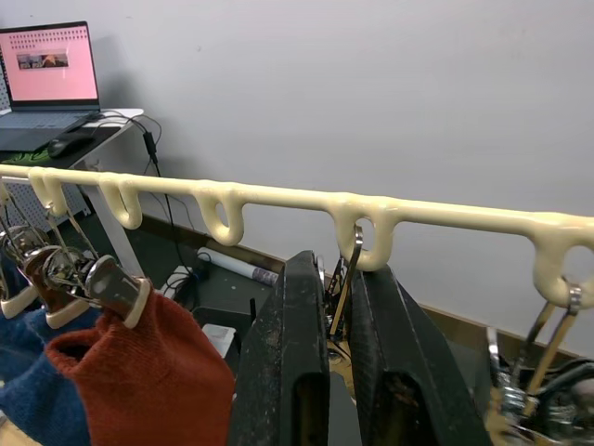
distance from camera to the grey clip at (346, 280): 8.4cm
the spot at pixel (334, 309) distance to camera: 8.6cm
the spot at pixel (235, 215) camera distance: 9.9cm
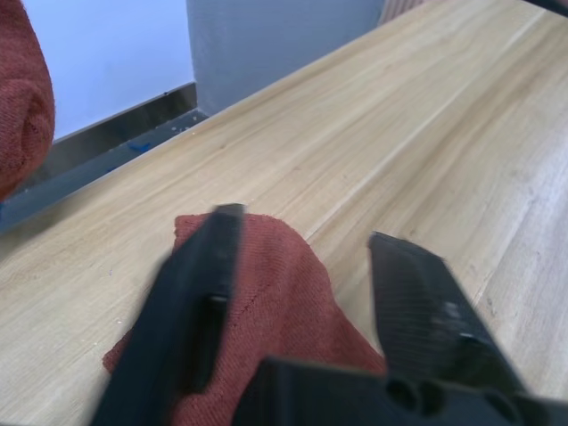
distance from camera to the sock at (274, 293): 12.1cm
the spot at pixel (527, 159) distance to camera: 22.8cm
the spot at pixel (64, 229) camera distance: 17.1cm
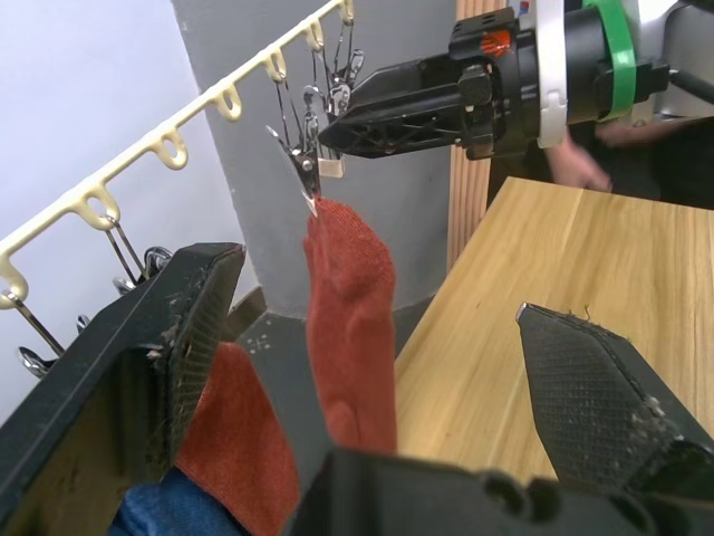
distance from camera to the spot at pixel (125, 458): 6.5cm
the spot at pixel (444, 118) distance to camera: 19.1cm
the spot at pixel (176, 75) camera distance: 84.5cm
